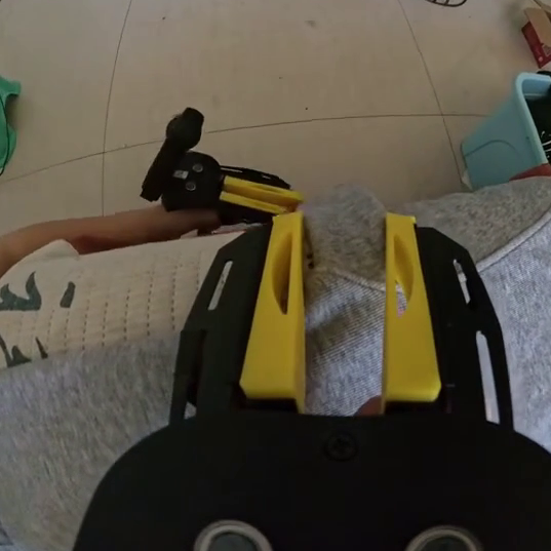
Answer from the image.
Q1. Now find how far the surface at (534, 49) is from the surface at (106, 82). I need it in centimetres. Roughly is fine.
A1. roughly 180 centimeters

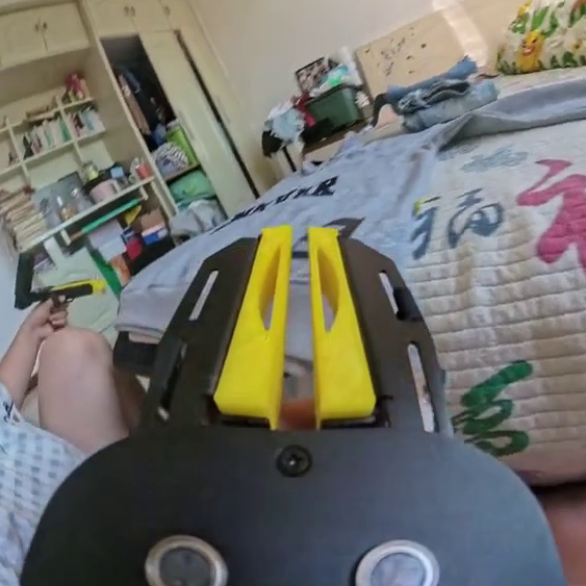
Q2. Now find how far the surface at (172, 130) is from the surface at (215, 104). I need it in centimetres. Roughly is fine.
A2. roughly 67 centimeters

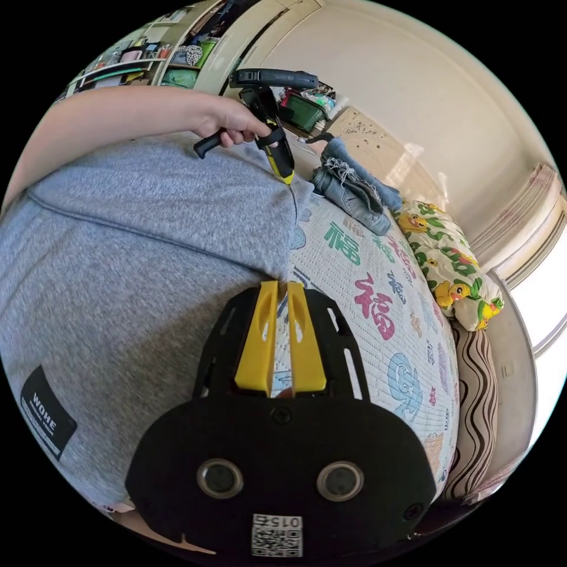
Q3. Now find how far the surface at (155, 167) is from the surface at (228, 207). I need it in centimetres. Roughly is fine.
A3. roughly 15 centimeters

